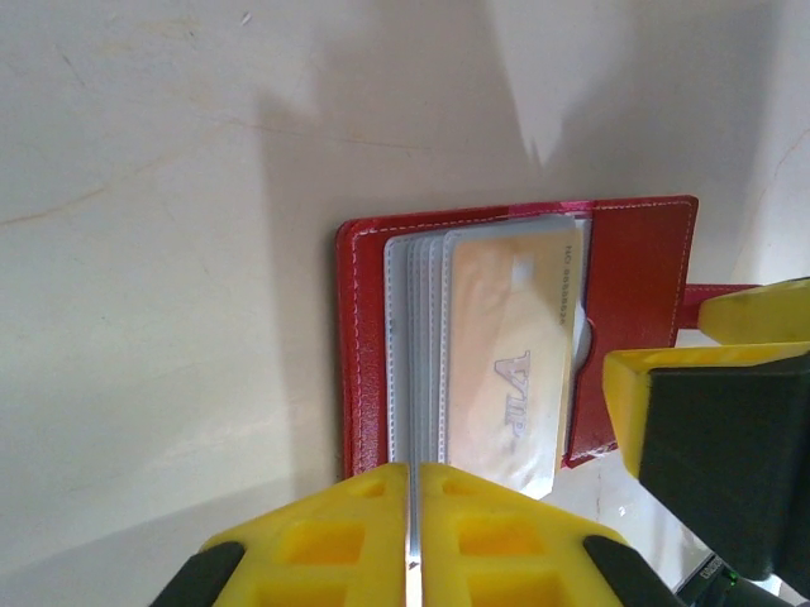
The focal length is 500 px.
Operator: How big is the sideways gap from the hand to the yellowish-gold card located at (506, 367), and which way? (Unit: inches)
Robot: right by 1.0
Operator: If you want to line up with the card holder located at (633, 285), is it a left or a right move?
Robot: right
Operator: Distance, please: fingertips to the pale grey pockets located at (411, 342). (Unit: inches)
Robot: 1.5
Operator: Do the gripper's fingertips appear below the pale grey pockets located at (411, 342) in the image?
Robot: yes
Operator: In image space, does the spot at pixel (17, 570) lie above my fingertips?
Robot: no
